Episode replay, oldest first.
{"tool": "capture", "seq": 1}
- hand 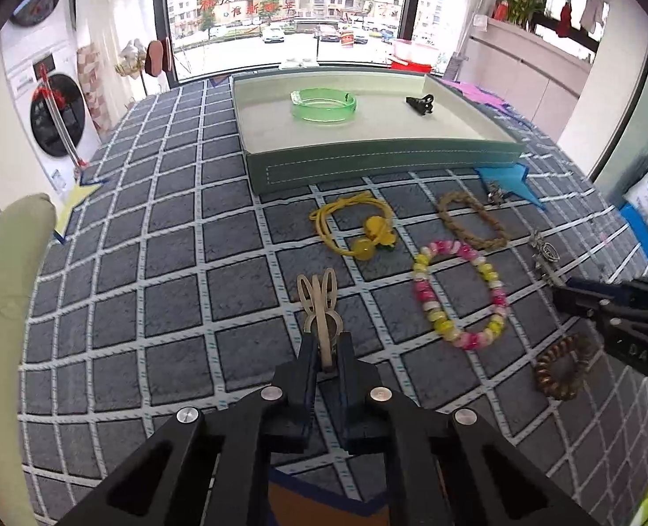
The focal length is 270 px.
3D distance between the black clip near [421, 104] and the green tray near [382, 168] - 16 cm
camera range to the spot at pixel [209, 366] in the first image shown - 12 cm
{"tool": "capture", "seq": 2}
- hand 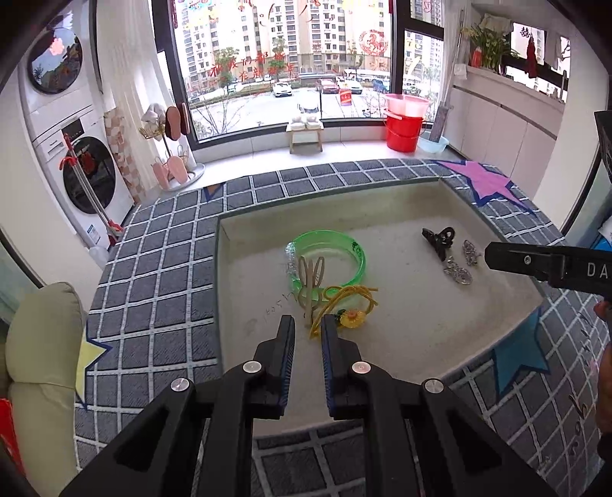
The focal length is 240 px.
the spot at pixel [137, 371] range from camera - 16 cm
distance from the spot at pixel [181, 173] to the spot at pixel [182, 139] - 31 cm
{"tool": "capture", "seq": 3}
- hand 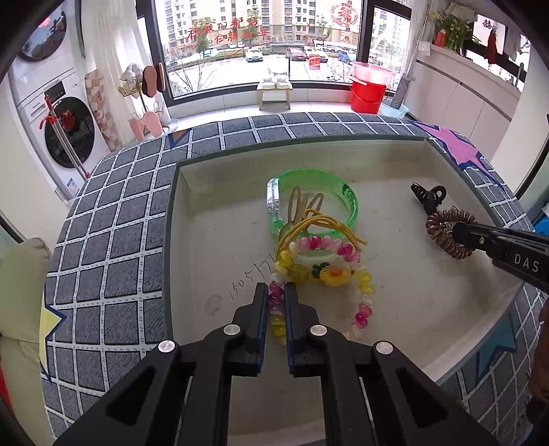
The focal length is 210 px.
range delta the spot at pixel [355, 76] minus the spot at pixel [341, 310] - 118 cm
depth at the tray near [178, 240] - 14 cm
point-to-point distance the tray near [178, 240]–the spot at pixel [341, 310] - 12 cm
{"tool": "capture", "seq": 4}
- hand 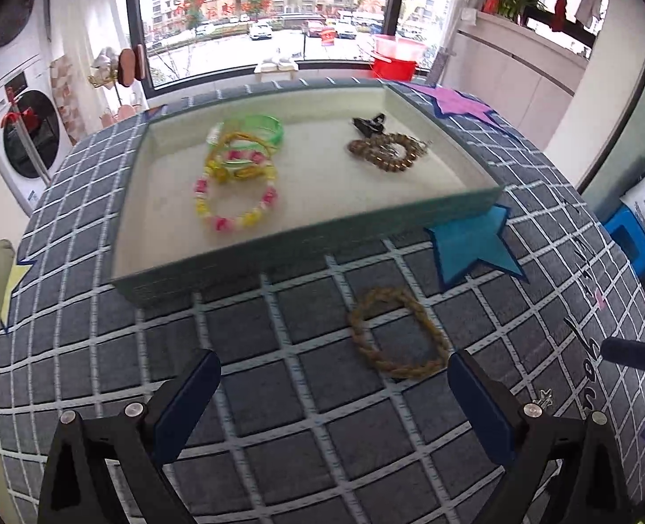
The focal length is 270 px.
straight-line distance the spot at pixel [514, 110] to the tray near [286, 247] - 181 cm
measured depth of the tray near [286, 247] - 15 cm
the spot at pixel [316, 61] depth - 156 cm
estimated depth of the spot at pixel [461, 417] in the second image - 5 cm
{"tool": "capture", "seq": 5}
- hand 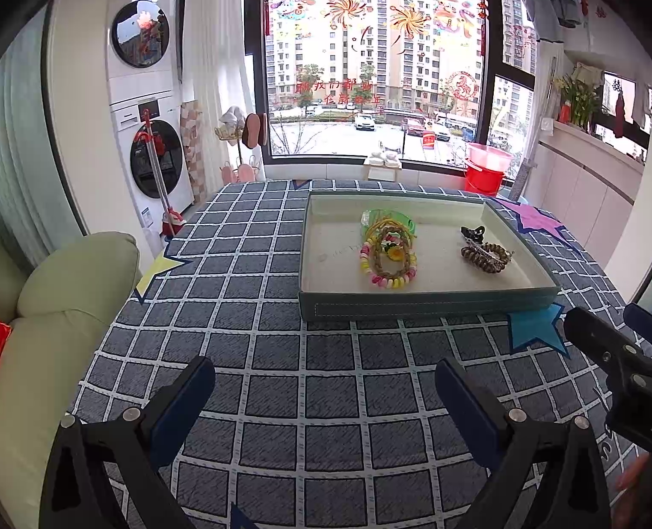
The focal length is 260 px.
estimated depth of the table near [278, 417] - 16 cm
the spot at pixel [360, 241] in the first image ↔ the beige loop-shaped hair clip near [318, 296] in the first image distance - 4 cm
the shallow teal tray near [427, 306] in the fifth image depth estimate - 22 cm
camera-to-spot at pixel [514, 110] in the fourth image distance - 117 cm
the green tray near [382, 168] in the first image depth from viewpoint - 20 cm
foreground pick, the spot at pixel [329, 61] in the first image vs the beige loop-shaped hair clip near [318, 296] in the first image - the beige loop-shaped hair clip near [318, 296] in the first image
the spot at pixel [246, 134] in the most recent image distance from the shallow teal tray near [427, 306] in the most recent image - 171 cm
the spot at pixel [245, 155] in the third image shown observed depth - 17 cm
